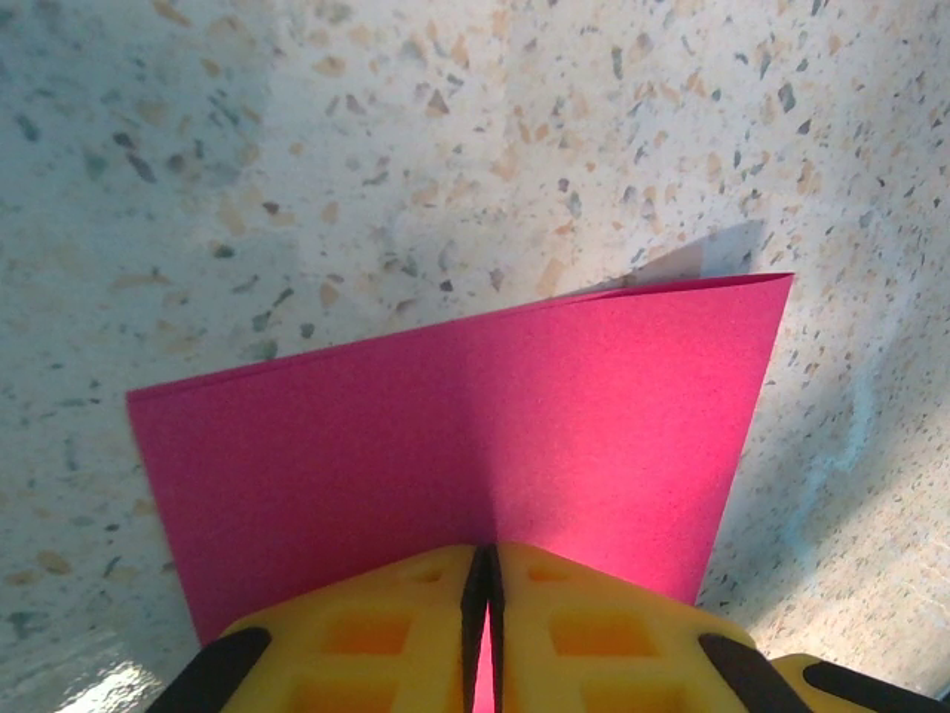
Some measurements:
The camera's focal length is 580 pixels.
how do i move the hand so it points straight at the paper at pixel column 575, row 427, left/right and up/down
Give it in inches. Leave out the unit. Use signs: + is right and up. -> [0.5, 0.9]
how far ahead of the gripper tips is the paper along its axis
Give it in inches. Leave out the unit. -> 0.3
